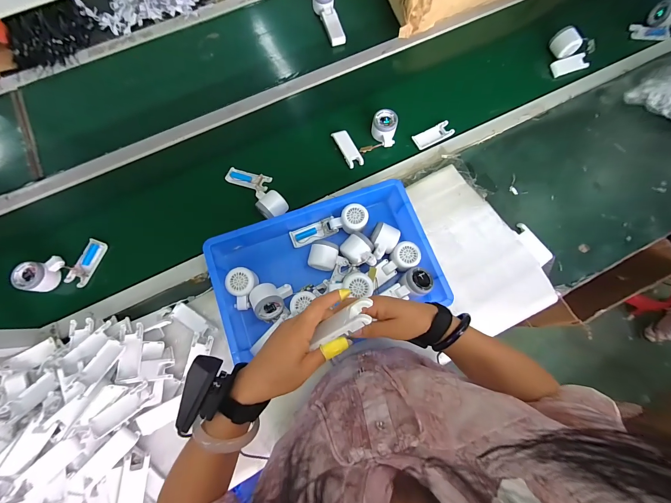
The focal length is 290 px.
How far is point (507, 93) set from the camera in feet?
2.482

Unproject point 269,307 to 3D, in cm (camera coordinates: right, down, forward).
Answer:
(-13.0, 11.1, 56.4)

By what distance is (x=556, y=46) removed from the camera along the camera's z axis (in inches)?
29.82

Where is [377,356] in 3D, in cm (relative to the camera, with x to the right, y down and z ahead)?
(7.6, 18.9, 51.7)

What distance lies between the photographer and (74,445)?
0.498 meters

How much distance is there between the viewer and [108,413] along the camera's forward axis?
1.686 ft

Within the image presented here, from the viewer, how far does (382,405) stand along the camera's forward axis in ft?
1.064

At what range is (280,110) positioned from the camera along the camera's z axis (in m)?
0.777

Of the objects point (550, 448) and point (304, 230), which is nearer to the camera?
point (550, 448)

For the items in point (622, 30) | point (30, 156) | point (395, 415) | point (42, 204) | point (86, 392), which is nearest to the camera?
point (395, 415)

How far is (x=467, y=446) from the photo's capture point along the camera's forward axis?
257 mm

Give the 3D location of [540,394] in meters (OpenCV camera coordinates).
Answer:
(0.251, 0.176, 0.351)

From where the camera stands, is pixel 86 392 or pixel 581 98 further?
pixel 581 98

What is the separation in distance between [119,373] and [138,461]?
0.163 metres

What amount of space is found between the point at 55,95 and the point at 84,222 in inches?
14.64

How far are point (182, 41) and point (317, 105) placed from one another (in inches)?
16.08

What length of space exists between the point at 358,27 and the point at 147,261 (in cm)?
86.4

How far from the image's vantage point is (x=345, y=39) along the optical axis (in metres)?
0.785

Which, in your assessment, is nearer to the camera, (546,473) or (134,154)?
(546,473)

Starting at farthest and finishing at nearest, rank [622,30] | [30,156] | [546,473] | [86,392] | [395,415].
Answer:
[622,30]
[30,156]
[86,392]
[395,415]
[546,473]

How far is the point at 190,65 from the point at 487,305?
3.154 ft

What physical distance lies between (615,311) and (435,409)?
1580mm

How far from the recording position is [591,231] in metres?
0.668
